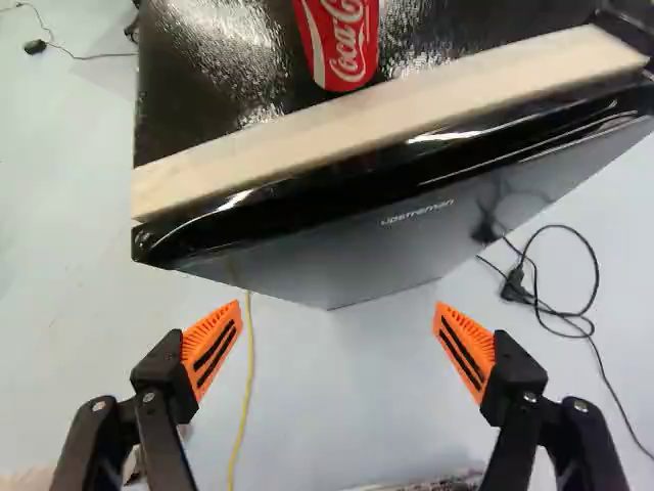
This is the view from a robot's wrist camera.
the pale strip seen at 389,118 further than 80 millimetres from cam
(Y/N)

Y

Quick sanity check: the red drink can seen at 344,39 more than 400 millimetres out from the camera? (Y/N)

N

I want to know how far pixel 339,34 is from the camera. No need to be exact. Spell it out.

one hundred sixty millimetres

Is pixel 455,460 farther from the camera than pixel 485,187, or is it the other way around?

pixel 455,460

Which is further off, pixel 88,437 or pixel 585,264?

pixel 585,264

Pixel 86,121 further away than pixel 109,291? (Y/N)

Y

